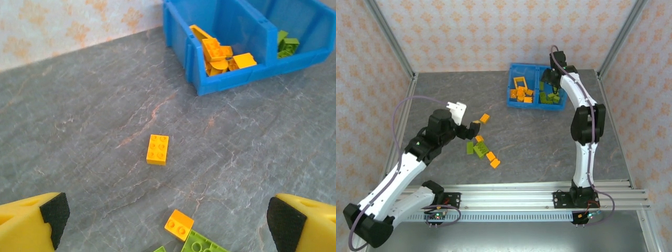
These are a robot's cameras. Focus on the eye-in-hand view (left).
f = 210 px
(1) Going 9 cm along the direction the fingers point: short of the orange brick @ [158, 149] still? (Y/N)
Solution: Y
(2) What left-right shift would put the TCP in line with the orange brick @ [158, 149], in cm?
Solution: Left by 1.7 cm
